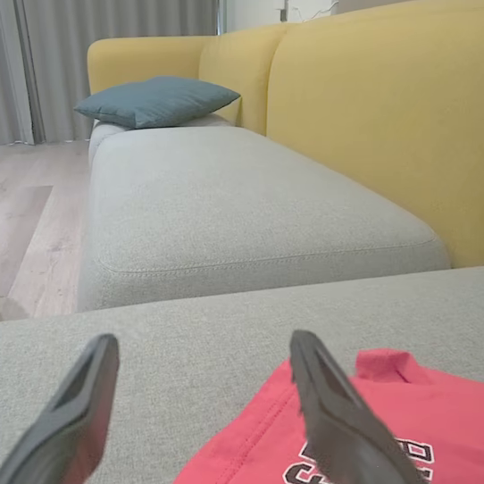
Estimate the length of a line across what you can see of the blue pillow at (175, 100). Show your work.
Physical size ≈ 65.7 cm
Edges: (75, 108), (240, 96)
Size in pixels = √((240 - 75)² + (108 - 96)²) = 165 px
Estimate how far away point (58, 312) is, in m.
1.14
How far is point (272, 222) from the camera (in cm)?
66.1
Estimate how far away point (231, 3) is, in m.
2.84
